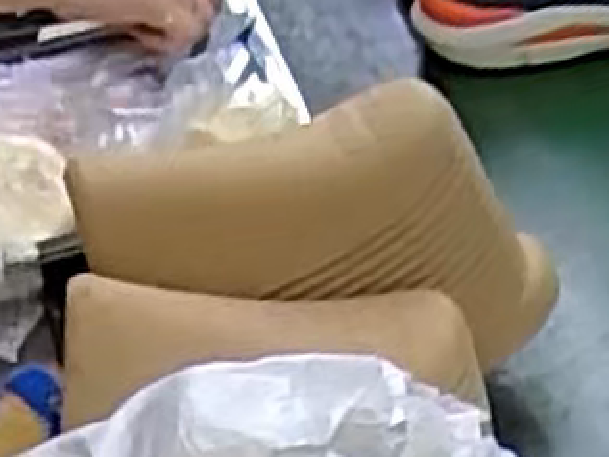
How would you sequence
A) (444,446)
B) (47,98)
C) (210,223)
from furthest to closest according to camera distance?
(47,98) → (210,223) → (444,446)

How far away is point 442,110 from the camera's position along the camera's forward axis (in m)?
0.690

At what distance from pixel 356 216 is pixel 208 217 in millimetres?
68

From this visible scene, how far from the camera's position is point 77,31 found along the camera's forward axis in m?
0.997

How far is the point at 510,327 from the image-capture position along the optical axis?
0.749m

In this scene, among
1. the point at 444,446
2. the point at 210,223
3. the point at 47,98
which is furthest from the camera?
the point at 47,98

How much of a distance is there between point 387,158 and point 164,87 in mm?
261

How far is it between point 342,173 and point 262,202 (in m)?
0.041

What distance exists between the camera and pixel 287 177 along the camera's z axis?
0.681 meters

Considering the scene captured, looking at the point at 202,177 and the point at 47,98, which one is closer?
the point at 202,177

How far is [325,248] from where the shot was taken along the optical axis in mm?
686

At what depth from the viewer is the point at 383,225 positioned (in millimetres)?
685

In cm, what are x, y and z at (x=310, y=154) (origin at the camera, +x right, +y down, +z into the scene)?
(0.3, -3.5, 69.8)

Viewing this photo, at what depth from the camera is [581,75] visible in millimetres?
1049

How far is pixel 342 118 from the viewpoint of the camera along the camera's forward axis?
70.8 centimetres

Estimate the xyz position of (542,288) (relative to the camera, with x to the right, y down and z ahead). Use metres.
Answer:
(0.124, 0.031, 0.750)

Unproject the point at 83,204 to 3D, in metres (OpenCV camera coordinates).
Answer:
(-0.101, -0.011, 0.686)

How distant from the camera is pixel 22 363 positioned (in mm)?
830

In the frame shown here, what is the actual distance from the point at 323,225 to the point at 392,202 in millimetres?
34

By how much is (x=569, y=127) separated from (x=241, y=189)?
396mm

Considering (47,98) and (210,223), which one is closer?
(210,223)

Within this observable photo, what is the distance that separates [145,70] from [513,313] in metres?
0.334

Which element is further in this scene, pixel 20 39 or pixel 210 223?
pixel 20 39
